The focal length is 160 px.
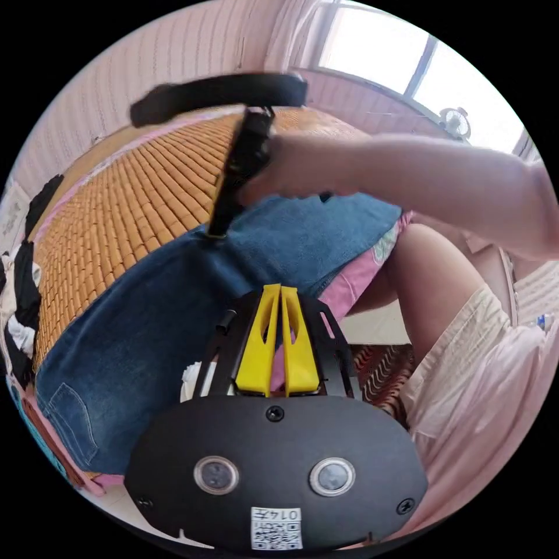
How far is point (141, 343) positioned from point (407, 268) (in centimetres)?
50.3

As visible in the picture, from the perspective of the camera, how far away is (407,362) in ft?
0.782

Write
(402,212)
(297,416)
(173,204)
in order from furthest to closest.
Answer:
(402,212) → (173,204) → (297,416)

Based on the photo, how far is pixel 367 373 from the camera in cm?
31.4

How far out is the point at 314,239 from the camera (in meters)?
0.256

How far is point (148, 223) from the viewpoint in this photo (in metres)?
0.237

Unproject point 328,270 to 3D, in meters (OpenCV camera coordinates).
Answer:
(0.068, -0.022, 0.242)

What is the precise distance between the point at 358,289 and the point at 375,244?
0.111 meters

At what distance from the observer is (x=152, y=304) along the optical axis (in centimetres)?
17.6

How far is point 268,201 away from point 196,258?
0.523ft

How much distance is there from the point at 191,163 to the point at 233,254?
1.103 feet

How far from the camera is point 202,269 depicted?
20.6 centimetres

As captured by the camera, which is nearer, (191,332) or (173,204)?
(191,332)

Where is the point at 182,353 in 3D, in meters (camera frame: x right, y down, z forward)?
(-0.121, 0.082, 0.165)

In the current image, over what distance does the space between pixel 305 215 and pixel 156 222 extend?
0.910 feet

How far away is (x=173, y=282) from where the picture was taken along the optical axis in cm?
19.2

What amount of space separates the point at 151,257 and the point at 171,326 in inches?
4.38

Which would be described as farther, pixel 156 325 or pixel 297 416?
pixel 156 325

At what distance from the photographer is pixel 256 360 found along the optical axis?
69 mm

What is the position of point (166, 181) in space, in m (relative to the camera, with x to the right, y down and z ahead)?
(-0.284, -0.251, 0.288)

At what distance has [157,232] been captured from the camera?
23.2cm

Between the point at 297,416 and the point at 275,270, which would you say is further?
the point at 275,270

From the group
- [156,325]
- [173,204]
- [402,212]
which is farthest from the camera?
[402,212]
